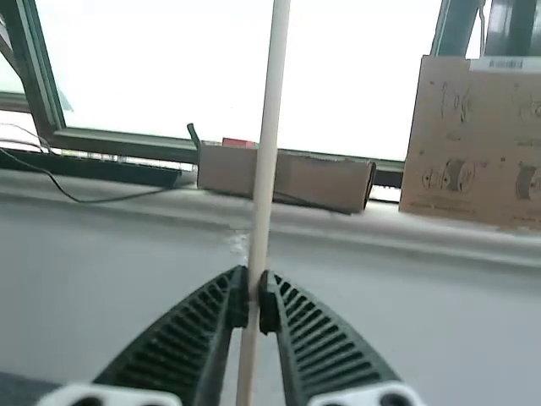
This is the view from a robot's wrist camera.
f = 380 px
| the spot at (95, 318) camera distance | 474 mm |
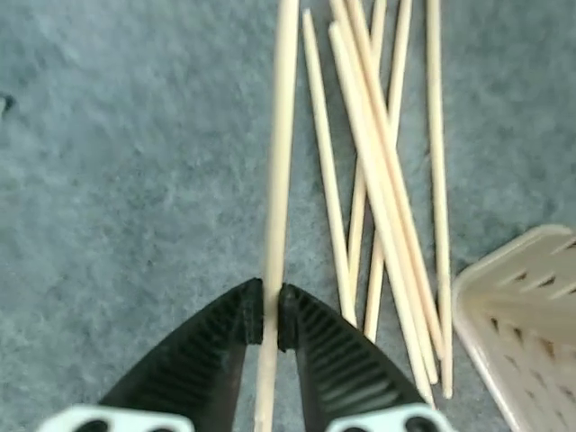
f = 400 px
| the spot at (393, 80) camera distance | 191 mm |
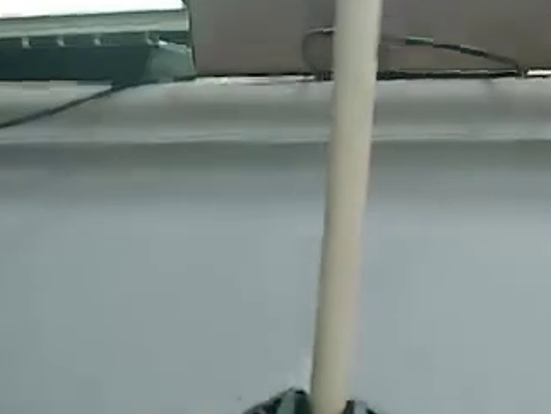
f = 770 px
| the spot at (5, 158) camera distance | 471 mm |
